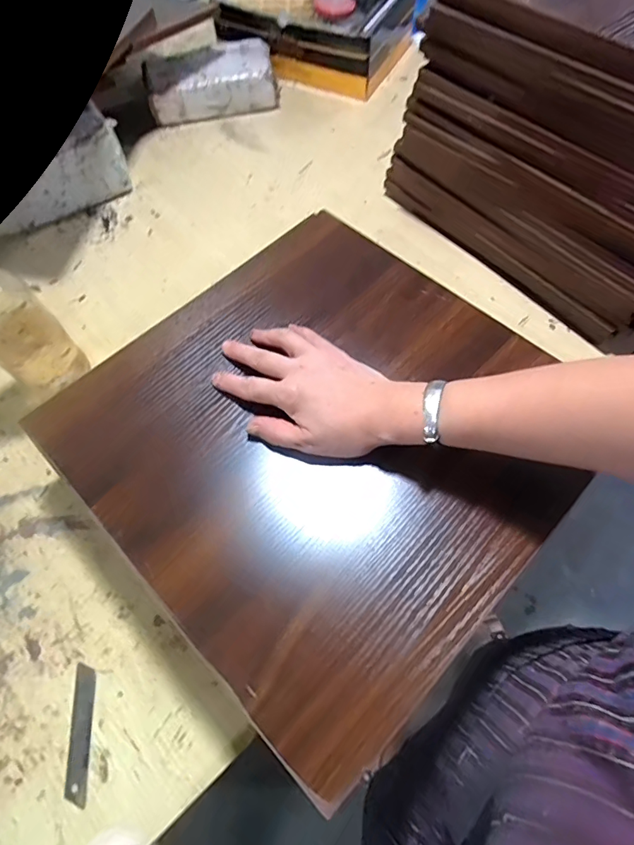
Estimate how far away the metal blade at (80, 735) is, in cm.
38.2
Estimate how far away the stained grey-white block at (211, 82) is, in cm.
78.8
